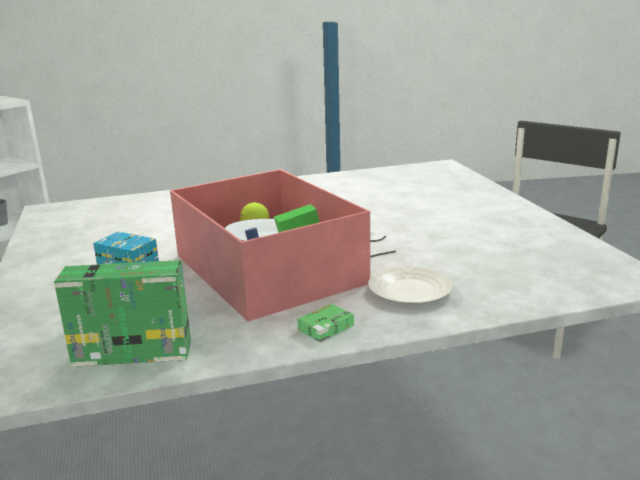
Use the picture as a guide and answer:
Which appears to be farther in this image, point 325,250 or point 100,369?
point 325,250

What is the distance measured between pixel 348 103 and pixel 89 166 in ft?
5.998

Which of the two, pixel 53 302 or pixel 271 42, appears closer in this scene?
pixel 53 302

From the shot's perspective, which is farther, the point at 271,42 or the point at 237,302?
the point at 271,42

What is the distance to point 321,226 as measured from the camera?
1.316 meters

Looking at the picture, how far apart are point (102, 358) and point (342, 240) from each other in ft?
1.712

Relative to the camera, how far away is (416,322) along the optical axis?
50.03 inches

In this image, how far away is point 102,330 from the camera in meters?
1.136

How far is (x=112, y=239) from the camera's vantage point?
4.080 ft

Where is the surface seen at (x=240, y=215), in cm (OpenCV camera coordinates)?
(-19.4, -6.0, 158.9)

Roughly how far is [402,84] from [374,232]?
9.801ft

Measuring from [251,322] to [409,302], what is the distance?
31.9cm

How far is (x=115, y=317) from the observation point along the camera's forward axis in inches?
44.41

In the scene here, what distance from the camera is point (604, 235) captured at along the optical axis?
12.488 ft

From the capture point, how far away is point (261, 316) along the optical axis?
130.7 cm

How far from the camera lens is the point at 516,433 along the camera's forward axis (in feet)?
7.247

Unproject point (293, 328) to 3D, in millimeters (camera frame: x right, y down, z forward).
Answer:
(-52, 172, 1263)

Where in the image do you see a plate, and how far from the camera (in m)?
(410, 284), 1.417 m
